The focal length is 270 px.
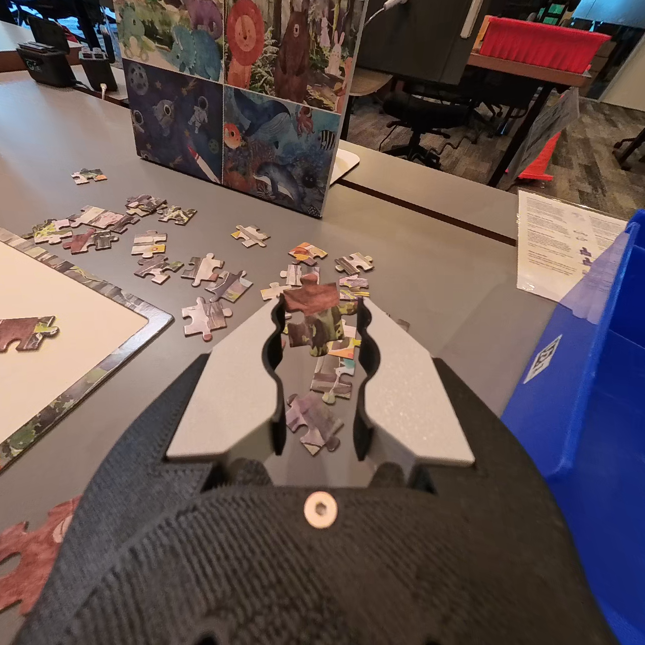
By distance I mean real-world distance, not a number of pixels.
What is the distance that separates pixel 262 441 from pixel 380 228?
0.34 metres

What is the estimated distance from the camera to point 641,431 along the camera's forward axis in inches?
8.35

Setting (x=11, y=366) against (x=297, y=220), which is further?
(x=297, y=220)

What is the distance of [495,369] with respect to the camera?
23.7 cm

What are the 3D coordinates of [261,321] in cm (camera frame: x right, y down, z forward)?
(-2.5, 0.0, 10.9)

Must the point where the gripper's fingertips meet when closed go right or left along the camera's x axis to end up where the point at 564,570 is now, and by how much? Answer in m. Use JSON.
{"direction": "right", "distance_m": 0.041}

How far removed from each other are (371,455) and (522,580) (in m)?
0.04

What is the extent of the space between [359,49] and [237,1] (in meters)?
0.13

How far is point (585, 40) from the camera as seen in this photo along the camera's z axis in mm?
966

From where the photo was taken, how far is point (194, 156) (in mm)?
374

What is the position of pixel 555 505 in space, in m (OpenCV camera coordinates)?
(0.047, 0.037, 0.055)

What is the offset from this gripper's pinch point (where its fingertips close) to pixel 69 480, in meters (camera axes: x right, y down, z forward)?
(-0.146, 0.106, 0.003)

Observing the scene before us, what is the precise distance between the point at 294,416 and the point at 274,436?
0.12m

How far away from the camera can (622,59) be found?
14.403 feet

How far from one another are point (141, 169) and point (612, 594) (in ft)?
2.00

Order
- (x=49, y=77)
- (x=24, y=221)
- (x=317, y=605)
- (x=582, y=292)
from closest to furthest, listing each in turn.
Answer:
1. (x=317, y=605)
2. (x=582, y=292)
3. (x=24, y=221)
4. (x=49, y=77)

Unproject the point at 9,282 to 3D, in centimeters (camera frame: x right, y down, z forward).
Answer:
(-27.6, -3.5, 23.8)

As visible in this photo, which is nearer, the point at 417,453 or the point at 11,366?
the point at 417,453

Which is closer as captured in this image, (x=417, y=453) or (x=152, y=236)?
(x=417, y=453)

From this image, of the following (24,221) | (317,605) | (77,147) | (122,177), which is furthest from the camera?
(77,147)

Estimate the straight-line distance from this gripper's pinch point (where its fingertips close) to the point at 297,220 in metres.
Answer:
0.23

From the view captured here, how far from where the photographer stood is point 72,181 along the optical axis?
0.35 meters

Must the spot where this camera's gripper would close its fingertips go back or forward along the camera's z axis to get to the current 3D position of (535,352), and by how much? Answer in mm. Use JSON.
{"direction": "forward", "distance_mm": 88}

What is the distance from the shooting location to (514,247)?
36.3cm

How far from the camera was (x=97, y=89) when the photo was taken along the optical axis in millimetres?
565

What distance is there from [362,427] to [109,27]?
14.199 feet

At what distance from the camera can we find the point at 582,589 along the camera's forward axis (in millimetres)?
44
